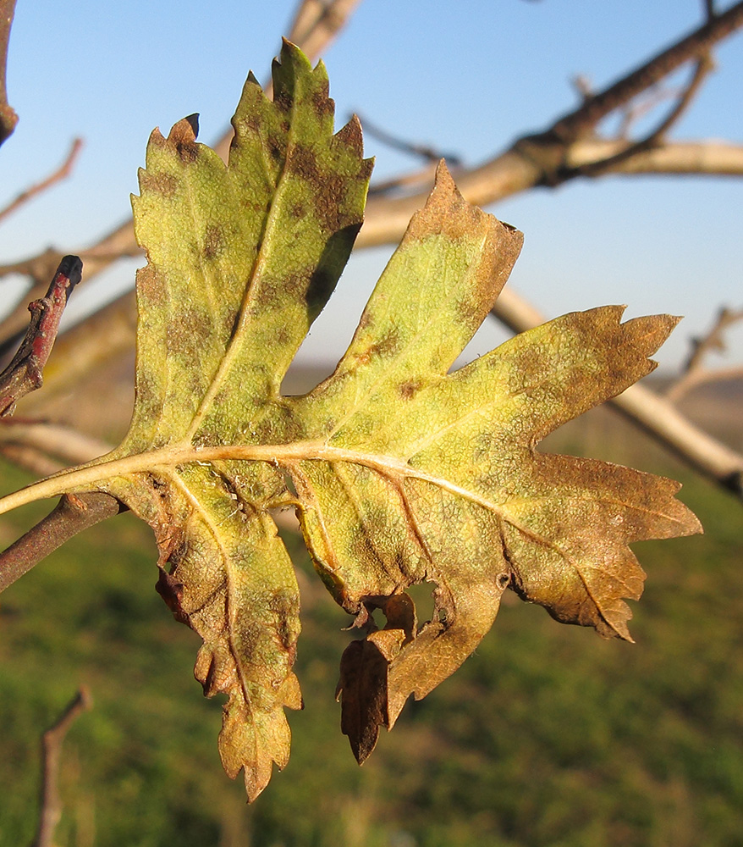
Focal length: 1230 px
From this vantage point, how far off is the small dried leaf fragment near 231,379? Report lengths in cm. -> roughly 7.8cm
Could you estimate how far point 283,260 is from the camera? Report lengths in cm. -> roughly 7.7cm
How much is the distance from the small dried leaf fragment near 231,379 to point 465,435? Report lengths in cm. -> roughly 1.5cm
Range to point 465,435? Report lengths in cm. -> roughly 7.8cm
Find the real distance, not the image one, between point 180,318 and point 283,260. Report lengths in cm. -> roughly 0.7cm
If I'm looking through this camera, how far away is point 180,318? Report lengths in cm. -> roughly 7.7cm
